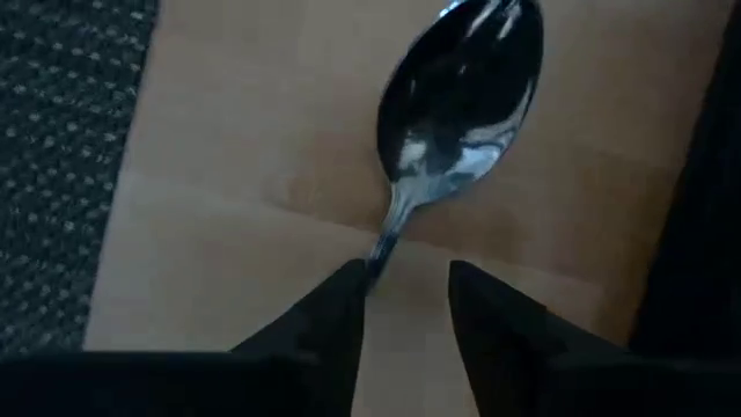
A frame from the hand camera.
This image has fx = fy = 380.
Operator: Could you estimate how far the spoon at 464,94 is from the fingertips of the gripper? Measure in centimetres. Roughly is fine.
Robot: Around 6 centimetres.
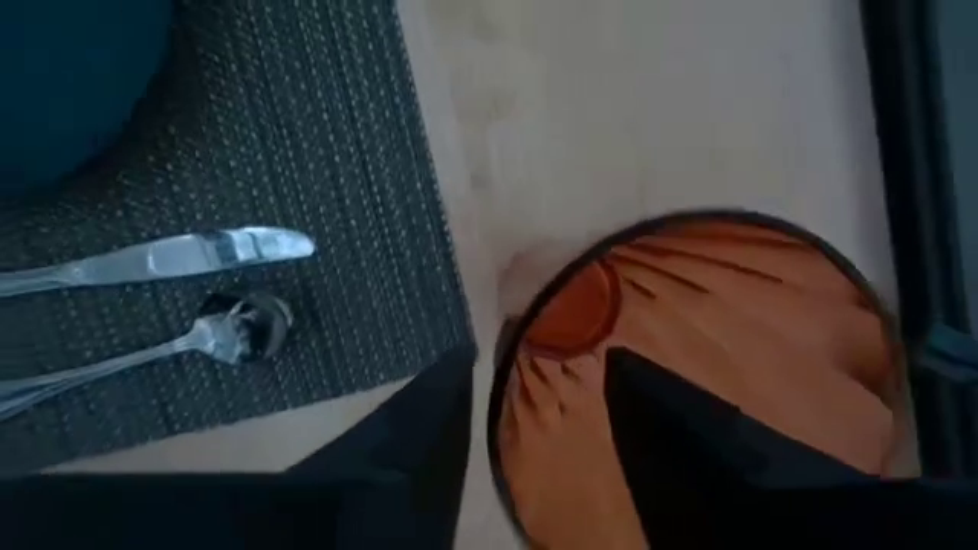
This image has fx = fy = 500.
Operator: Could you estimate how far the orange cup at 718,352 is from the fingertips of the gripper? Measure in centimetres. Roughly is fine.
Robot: Around 19 centimetres.
